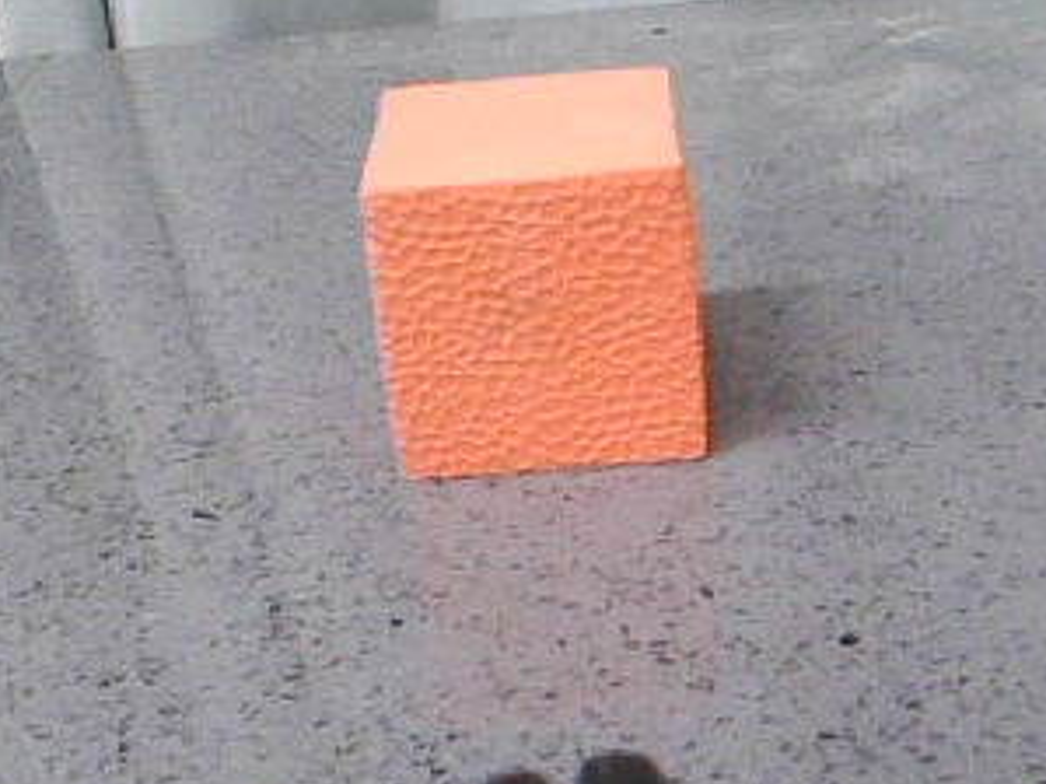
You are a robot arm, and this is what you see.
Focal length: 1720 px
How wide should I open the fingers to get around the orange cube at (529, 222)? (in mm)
The orange cube at (529, 222) measures 58 mm across.
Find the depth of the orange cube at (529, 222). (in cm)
The camera sees the orange cube at (529, 222) at a depth of 30.7 cm.
